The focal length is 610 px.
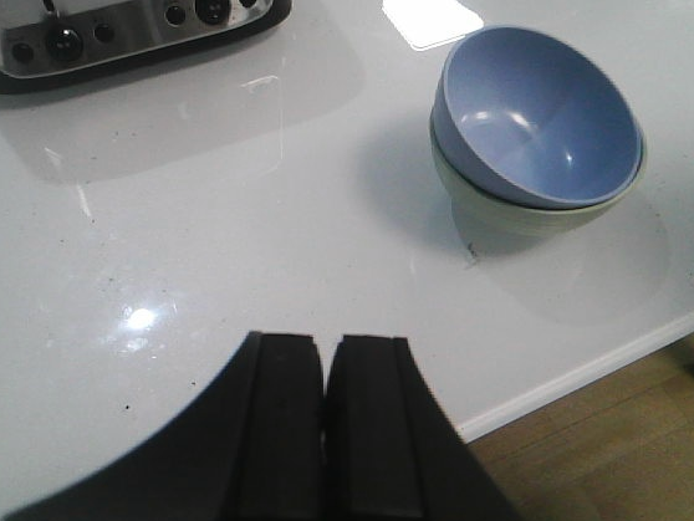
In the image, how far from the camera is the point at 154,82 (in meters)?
0.494

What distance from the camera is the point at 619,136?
400 millimetres

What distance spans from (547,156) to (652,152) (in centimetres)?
9.1

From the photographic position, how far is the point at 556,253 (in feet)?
1.333

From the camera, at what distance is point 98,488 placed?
0.070m

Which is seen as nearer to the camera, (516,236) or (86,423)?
(86,423)

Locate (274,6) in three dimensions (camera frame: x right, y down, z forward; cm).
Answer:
(-6.0, -20.9, 49.7)

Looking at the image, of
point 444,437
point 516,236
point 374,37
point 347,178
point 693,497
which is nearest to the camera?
point 444,437

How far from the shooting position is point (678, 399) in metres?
1.118

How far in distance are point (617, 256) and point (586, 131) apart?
88mm

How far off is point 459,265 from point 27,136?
337 mm

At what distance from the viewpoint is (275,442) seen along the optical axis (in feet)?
0.280

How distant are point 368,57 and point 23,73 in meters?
0.271

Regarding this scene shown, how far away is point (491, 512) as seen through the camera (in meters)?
0.074

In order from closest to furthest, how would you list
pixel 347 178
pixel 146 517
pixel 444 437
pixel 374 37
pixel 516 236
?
pixel 146 517 → pixel 444 437 → pixel 516 236 → pixel 347 178 → pixel 374 37

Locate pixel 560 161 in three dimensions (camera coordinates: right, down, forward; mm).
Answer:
(147, -69, 426)

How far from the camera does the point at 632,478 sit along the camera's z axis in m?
1.044

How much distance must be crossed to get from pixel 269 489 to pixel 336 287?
0.312 metres

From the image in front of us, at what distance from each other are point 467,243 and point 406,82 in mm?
165

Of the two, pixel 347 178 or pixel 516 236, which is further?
pixel 347 178

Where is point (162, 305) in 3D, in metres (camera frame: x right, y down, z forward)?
(-0.116, 0.028, 0.381)

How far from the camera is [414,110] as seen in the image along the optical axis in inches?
18.93

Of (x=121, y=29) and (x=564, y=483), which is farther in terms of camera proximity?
(x=564, y=483)
